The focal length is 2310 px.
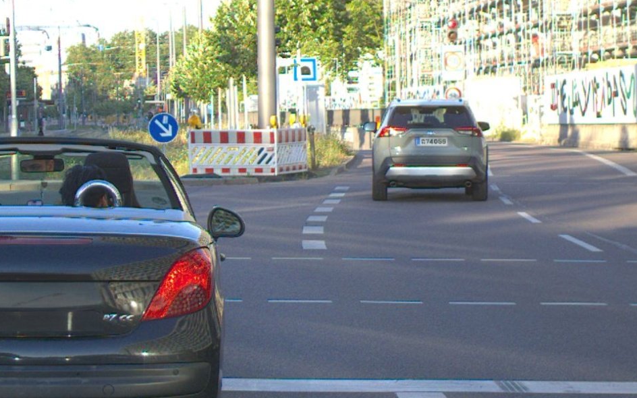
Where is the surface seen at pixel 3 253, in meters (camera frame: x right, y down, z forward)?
(-1.24, 0.22, 9.06)

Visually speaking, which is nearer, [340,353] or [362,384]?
[362,384]

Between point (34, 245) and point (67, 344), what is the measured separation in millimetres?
422

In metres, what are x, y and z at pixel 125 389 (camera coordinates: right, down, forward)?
(-0.76, 0.74, 9.03)

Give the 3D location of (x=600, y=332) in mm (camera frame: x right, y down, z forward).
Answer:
(1897, 894, 15718)

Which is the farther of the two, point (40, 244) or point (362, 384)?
point (362, 384)

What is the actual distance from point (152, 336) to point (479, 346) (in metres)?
5.86

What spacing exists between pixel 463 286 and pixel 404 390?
6.95 m

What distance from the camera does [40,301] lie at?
9.04 m

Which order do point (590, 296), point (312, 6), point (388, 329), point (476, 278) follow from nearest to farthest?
point (388, 329), point (590, 296), point (476, 278), point (312, 6)

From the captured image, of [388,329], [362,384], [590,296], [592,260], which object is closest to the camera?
[362,384]

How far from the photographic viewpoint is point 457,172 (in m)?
36.1

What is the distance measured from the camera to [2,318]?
903 cm

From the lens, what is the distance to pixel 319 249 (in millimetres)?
24446

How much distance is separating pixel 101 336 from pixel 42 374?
27 centimetres

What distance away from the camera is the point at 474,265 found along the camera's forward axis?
22.0m

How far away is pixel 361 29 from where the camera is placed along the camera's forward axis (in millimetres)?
53338

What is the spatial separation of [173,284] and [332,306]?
8.24 m

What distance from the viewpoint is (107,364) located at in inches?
353

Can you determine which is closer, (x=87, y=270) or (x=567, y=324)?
(x=87, y=270)

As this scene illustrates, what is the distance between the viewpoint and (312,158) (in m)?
49.3

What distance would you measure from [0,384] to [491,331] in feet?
23.5

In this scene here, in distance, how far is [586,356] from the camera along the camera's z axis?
14180mm
